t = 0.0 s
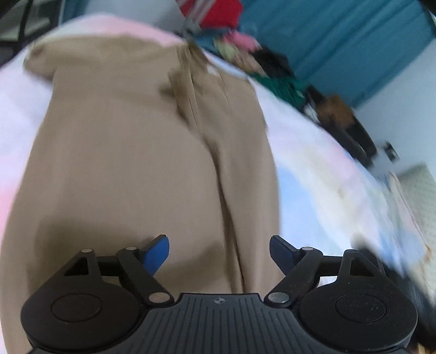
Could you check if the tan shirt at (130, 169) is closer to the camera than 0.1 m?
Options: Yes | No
No
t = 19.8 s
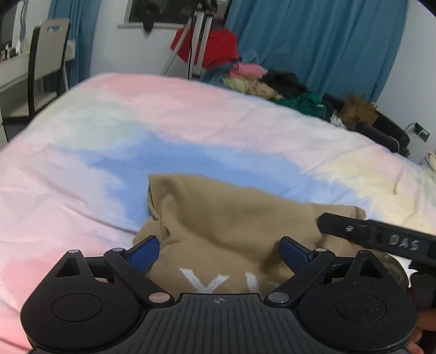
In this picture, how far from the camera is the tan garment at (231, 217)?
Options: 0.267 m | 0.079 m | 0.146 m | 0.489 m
0.146 m
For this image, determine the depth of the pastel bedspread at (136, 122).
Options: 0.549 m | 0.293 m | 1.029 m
0.293 m
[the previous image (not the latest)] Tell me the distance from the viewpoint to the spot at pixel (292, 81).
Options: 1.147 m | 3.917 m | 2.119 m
1.147 m
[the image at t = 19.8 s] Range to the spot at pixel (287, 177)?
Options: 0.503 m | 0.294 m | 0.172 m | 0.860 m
0.294 m
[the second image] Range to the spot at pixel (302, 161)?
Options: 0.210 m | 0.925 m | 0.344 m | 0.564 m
0.344 m
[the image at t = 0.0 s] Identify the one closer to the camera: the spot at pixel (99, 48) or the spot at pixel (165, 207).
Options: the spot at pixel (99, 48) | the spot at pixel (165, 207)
the spot at pixel (165, 207)
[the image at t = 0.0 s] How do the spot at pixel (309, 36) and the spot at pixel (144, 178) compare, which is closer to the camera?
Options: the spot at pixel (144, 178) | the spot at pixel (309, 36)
the spot at pixel (144, 178)
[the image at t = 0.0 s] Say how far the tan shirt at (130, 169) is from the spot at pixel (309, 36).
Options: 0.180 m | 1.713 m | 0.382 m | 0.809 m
1.713 m
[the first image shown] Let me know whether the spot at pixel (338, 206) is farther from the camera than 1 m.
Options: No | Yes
No
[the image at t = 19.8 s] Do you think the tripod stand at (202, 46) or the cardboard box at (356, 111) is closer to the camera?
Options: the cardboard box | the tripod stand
the tripod stand
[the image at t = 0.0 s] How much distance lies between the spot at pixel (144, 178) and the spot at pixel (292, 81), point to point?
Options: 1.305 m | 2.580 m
1.305 m
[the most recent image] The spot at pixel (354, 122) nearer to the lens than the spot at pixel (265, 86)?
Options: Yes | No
No
